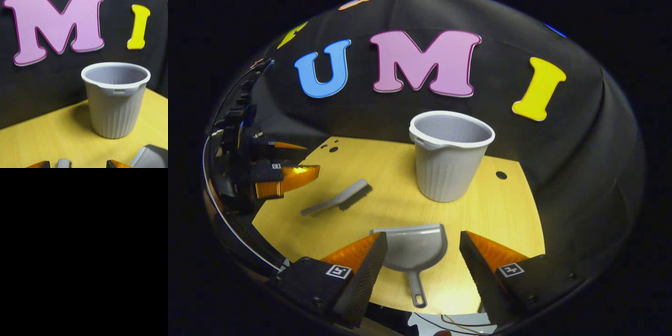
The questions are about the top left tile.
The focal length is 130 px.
Question: So how far away from us is the desktop at [21, 146] in this picture (centimetres)? Return JSON.
Answer: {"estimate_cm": 36.3}

Question: So how far away from us is the surface at [55, 130] in this picture (centimetres)? Return JSON.
Answer: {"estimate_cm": 43.8}

Question: So how far away from us is the surface at [79, 13] in this picture (centimetres)? Return JSON.
Answer: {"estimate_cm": 37.4}

Question: So how far away from us is the surface at [11, 112] in this picture (centimetres)? Return JSON.
Answer: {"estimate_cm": 42.3}

Question: So how far away from us is the surface at [25, 85] in this picture (centimetres)? Return JSON.
Answer: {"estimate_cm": 41.0}

Question: So how far away from us is the surface at [11, 160] in this picture (centimetres)? Return JSON.
Answer: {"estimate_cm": 30.2}

